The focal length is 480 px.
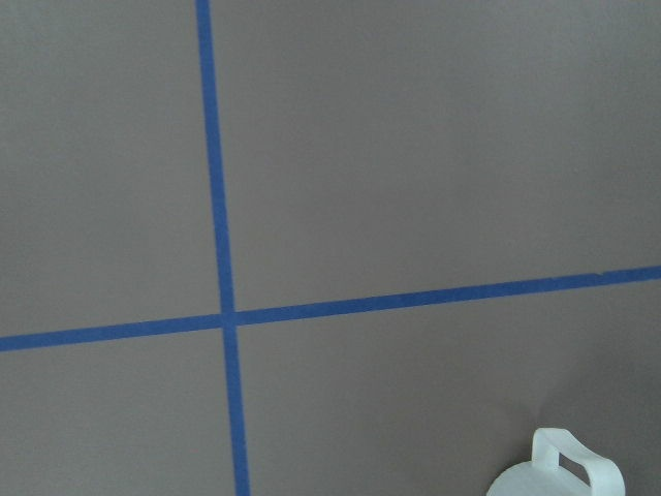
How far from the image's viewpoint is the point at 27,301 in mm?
333

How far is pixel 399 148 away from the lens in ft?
1.14

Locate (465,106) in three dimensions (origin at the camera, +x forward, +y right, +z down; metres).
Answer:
(0.349, 0.097, -0.105)

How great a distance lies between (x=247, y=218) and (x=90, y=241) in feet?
0.36

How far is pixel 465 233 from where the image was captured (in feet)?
1.14

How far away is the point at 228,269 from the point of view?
0.34 metres

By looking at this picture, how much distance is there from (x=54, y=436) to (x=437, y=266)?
0.29 metres

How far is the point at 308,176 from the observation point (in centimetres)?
34.3

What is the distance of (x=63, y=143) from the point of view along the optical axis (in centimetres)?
33.8

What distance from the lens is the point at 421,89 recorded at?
0.35 m

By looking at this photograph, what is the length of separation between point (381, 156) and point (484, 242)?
97 millimetres

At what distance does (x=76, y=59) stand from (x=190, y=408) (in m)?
0.26

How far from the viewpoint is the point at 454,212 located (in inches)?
13.64

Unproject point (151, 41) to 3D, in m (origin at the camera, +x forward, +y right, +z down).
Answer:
(0.342, -0.128, -0.149)

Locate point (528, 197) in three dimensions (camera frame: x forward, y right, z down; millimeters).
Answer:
(349, 143, -38)

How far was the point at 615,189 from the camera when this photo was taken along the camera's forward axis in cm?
35.1

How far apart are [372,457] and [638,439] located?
0.19m

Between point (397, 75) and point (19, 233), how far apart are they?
290mm
